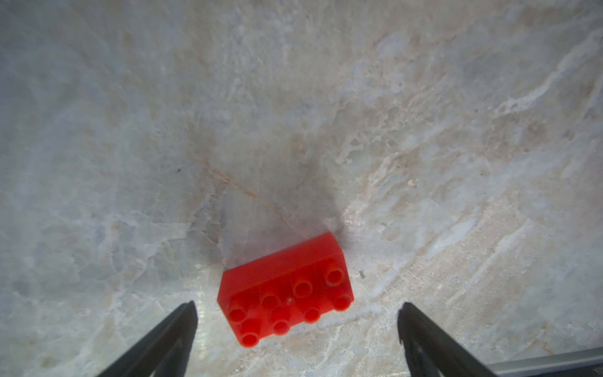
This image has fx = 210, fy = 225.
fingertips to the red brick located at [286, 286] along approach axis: 1.1 cm.
